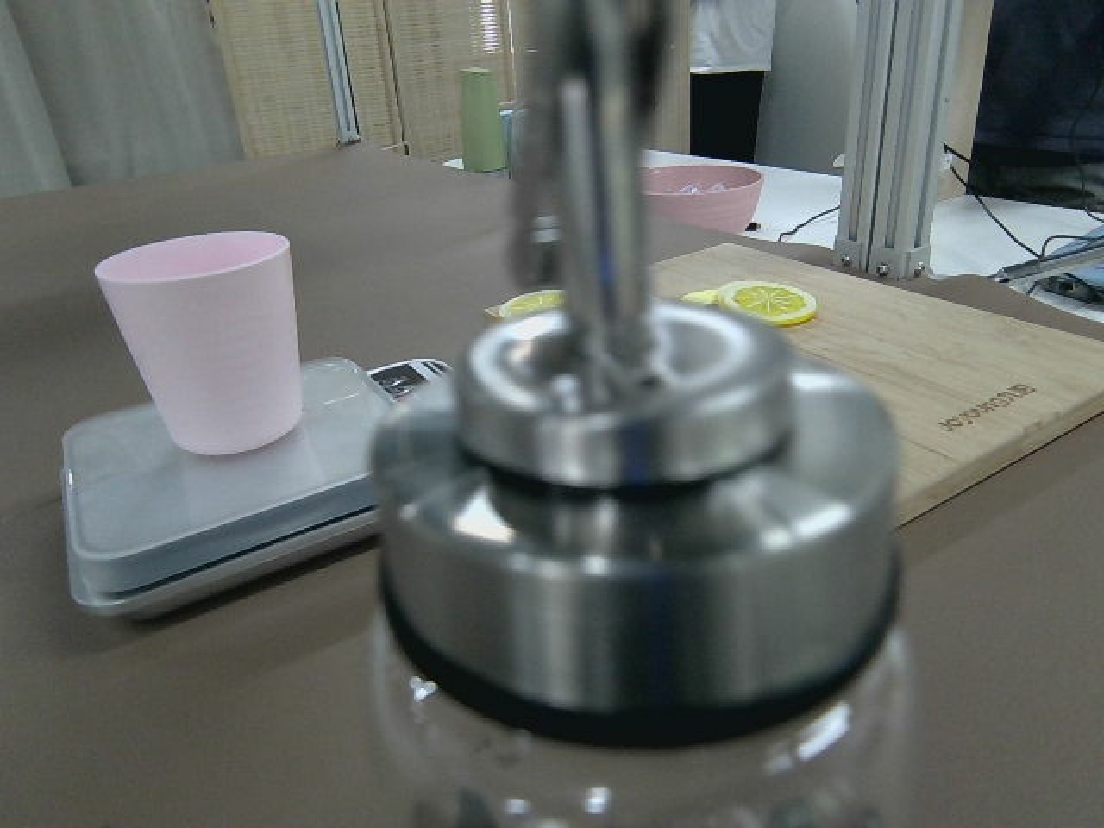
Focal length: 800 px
Question: How long is the cup (centimetres)? Number only.
Answer: 10.2

